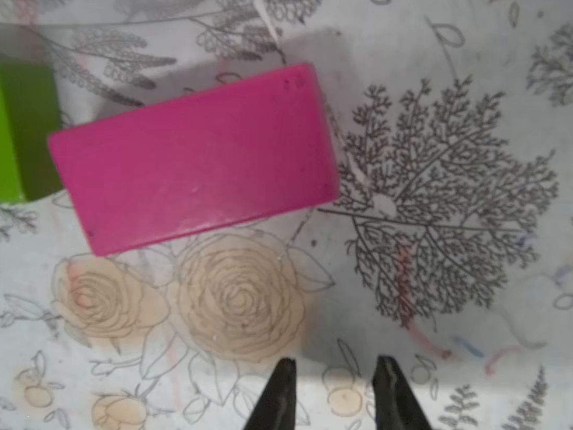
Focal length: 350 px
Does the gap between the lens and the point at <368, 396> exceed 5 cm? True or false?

true

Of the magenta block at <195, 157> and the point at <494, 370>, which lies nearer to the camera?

The closer one is the magenta block at <195, 157>.

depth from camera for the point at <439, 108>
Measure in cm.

Around 8.0 cm.

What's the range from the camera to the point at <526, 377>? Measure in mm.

Depth: 100 mm.

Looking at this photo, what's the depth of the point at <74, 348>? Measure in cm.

12.2 cm, roughly.

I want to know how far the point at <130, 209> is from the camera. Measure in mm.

85 mm.

